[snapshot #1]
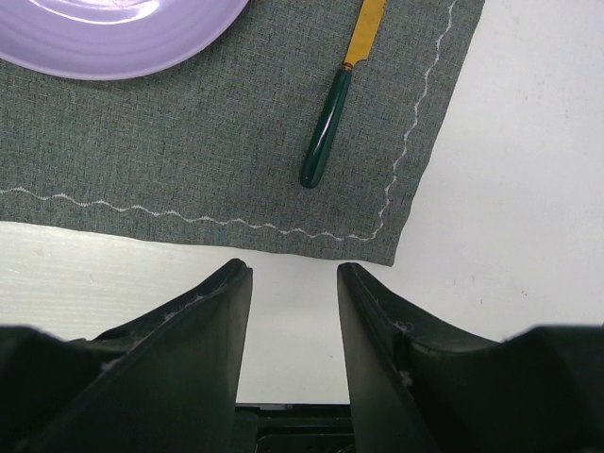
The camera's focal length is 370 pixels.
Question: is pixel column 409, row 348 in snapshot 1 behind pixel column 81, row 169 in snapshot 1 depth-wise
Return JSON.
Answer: {"result": false}

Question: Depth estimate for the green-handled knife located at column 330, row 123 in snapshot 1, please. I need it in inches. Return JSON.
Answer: {"result_in": 9.8}

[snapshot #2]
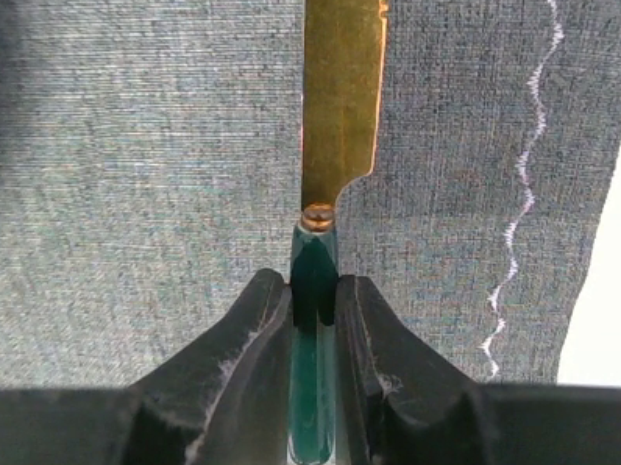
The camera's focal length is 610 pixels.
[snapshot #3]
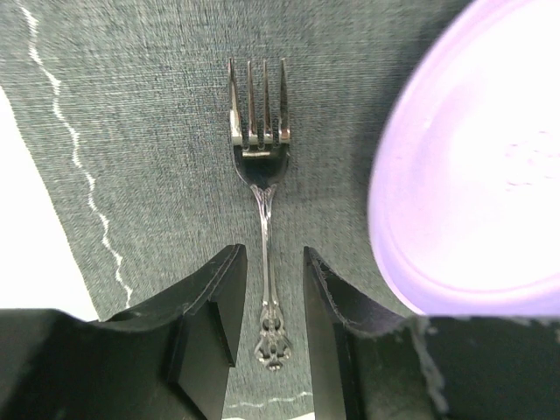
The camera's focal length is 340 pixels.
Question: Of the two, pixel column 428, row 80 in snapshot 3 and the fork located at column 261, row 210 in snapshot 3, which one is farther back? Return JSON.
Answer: {"result": "fork located at column 261, row 210 in snapshot 3"}

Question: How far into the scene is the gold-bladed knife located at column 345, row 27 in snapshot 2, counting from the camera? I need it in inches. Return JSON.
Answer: {"result_in": 4.6}

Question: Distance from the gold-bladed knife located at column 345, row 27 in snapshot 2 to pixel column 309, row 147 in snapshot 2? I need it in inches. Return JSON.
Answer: {"result_in": 1.0}

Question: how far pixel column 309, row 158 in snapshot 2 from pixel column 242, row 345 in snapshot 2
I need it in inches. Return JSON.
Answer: {"result_in": 2.0}

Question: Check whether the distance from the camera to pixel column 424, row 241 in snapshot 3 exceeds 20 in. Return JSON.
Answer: {"result": false}

